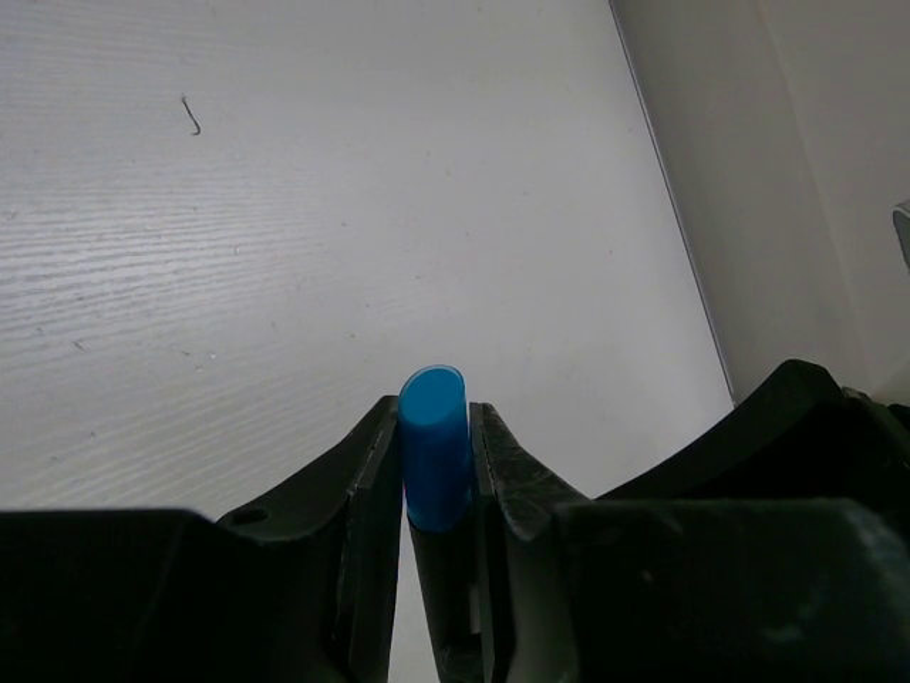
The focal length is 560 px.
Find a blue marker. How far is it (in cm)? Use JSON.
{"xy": [434, 433], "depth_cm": 12.3}
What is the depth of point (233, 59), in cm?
28.1
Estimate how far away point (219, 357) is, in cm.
24.8
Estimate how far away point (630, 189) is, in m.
0.577
